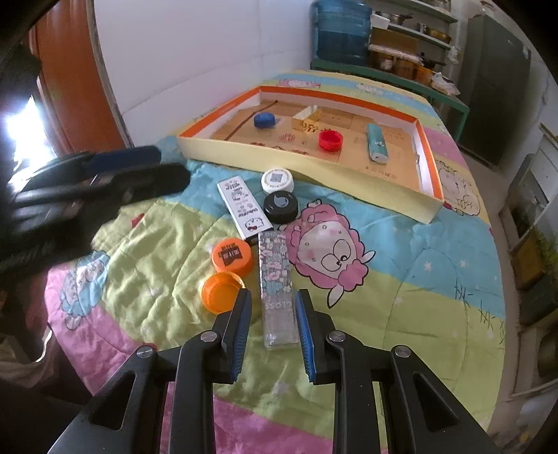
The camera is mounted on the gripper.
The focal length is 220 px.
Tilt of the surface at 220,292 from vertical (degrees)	78°
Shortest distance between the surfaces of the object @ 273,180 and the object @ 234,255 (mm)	58 millimeters
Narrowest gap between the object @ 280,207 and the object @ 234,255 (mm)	33 millimeters
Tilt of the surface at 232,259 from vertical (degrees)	88°
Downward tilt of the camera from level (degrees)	52°
